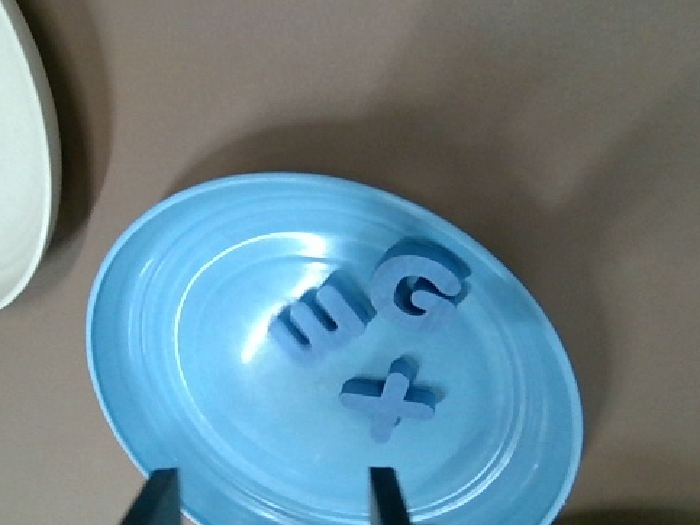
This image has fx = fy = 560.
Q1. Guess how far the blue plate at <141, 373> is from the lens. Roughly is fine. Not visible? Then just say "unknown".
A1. about 250 mm

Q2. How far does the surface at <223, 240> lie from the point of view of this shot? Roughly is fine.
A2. about 212 mm

